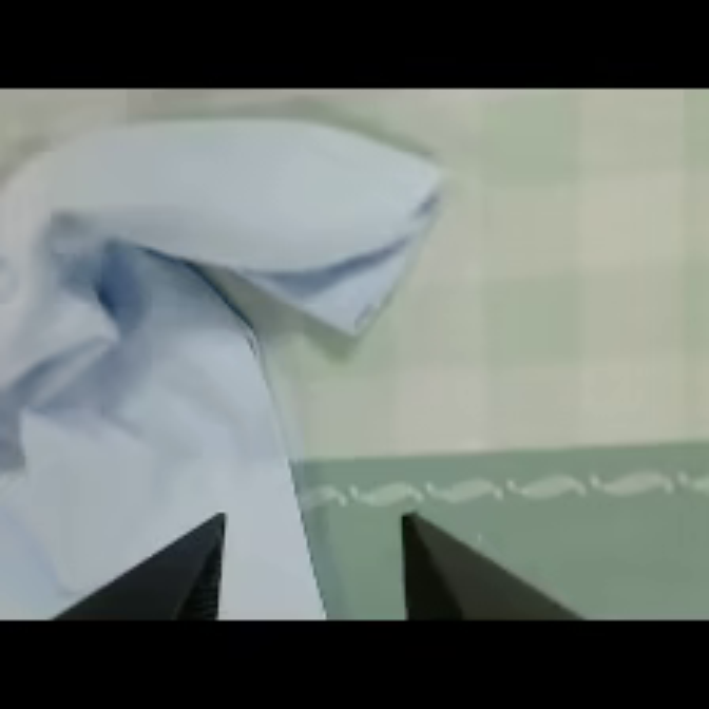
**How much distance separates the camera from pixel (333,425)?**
Roughly 335 millimetres from the viewpoint.

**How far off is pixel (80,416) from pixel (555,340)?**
Roughly 226 millimetres in a straight line.

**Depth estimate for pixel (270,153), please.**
Approximately 325 millimetres.

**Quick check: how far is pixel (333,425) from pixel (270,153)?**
I get 126 millimetres.

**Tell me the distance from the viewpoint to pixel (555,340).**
Looks like 312 millimetres.

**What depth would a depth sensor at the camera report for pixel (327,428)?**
That's 336 millimetres.

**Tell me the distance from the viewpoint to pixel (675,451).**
308 millimetres from the camera.

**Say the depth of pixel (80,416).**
The camera is 359 millimetres from pixel (80,416).

